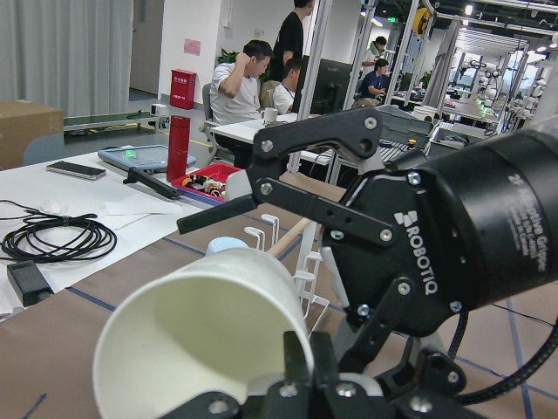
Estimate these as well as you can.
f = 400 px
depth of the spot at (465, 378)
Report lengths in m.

Approximately 0.183m.

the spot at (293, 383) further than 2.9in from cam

yes

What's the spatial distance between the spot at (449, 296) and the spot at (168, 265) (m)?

I'd say 0.663m.

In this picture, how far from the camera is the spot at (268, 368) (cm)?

I'd estimate 19.3cm.

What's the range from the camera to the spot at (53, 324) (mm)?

Roughly 581mm from the viewpoint.

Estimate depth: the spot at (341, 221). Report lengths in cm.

I'd estimate 17.3cm.

